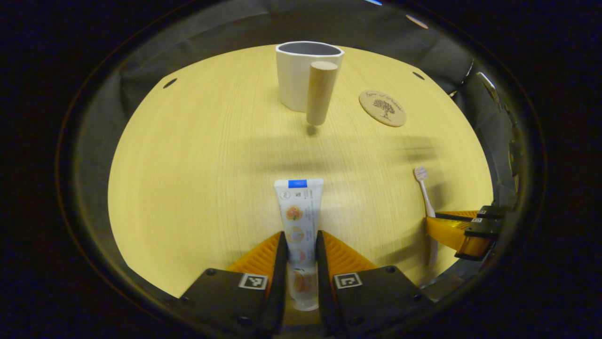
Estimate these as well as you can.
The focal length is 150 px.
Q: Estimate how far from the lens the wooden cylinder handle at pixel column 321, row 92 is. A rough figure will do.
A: About 4 inches
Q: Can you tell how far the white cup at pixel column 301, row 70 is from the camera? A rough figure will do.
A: About 5 inches
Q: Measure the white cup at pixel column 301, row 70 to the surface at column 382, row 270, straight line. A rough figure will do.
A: About 8 inches
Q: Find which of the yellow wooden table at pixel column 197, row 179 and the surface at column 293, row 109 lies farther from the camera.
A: The surface at column 293, row 109
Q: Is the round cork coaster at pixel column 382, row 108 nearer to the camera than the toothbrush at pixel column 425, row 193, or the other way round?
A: The toothbrush
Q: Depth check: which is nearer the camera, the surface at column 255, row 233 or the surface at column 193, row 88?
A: The surface at column 255, row 233
